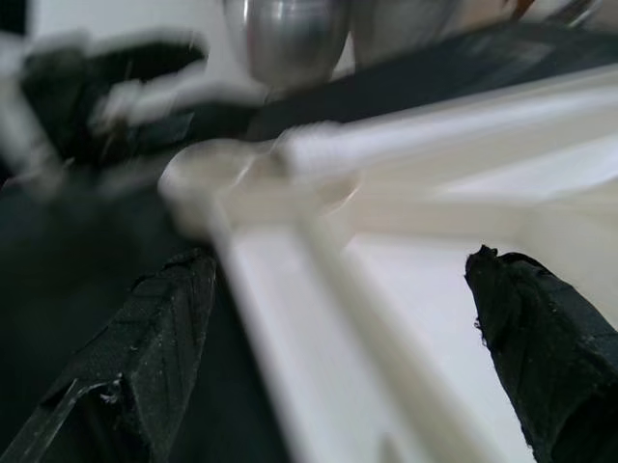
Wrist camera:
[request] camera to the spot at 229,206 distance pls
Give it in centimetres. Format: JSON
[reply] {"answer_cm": 24.3}
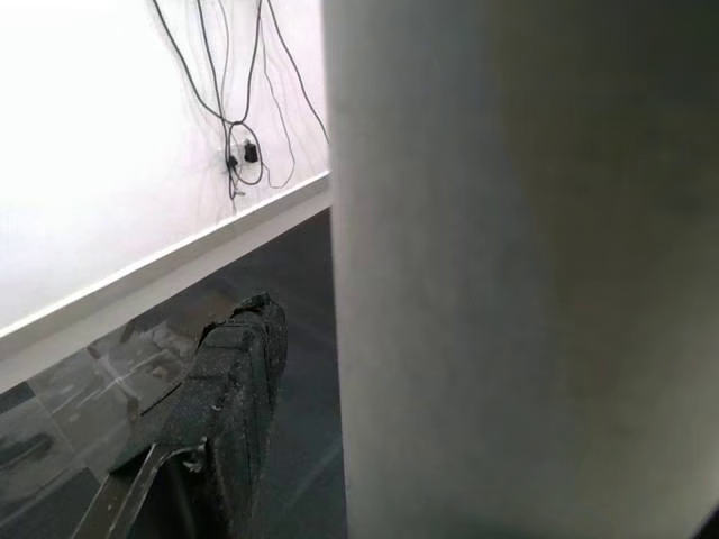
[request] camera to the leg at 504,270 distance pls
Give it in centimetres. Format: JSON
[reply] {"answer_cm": 4.5}
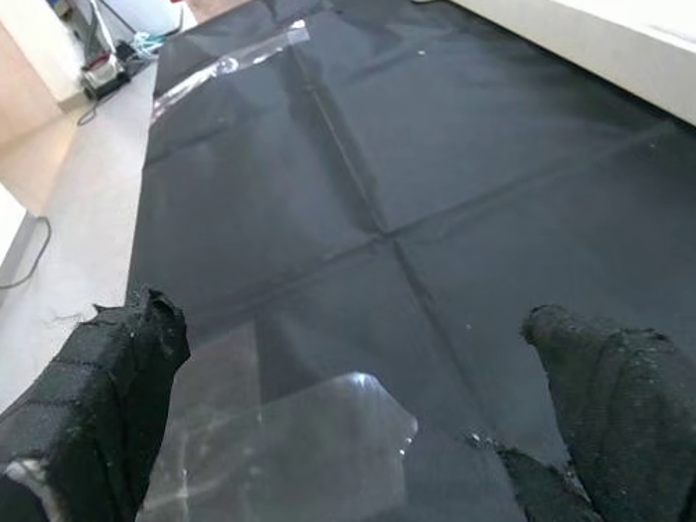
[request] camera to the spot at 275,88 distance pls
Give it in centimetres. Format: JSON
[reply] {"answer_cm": 44.7}
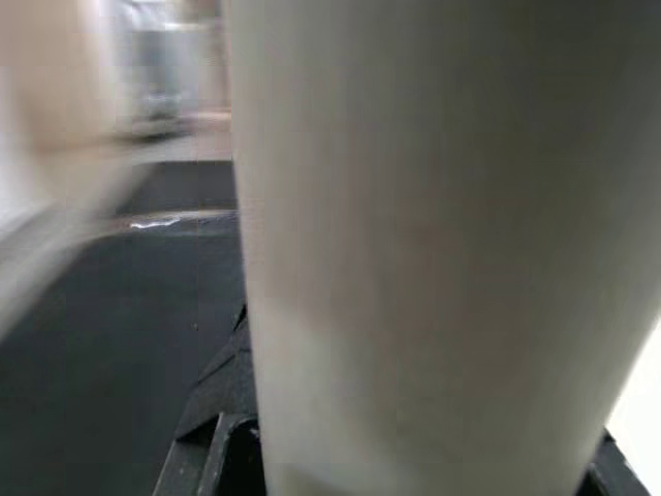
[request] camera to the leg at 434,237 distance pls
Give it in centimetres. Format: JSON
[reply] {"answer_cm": 4.6}
